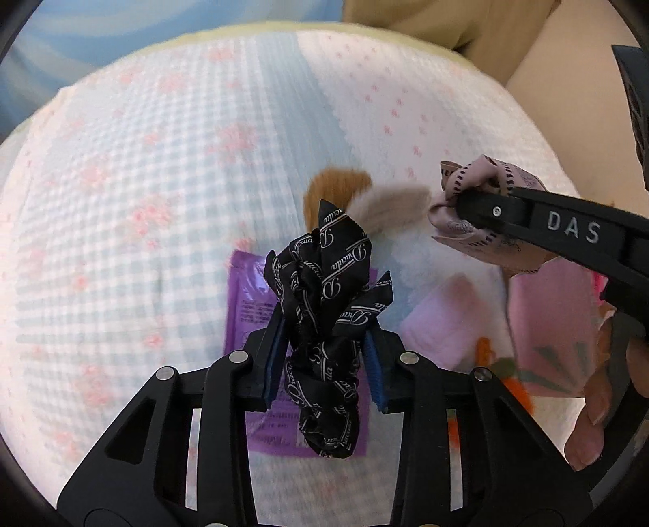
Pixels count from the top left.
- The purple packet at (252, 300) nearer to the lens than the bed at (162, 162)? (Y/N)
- Y
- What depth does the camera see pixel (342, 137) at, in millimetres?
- 256 mm
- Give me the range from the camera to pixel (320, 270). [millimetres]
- 111 mm
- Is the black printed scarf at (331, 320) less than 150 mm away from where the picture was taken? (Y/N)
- Y
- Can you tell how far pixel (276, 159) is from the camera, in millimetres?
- 228 mm
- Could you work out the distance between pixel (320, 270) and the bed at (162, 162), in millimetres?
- 217 mm
